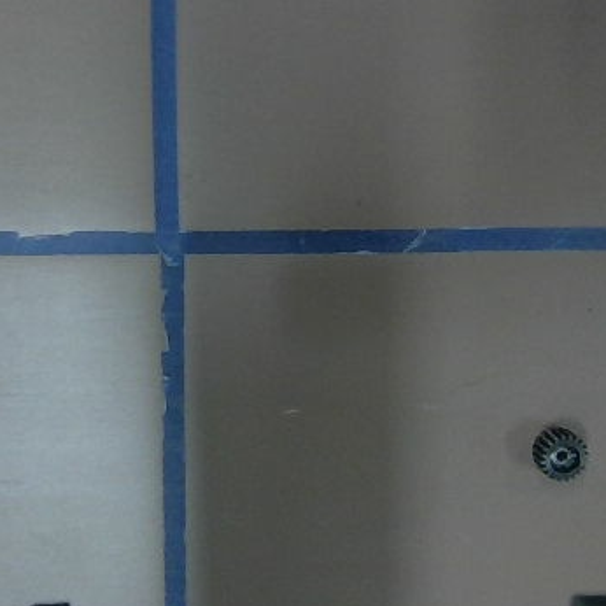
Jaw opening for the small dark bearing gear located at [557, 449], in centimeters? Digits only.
2.4

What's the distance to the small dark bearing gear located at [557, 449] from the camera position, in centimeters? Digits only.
34.2

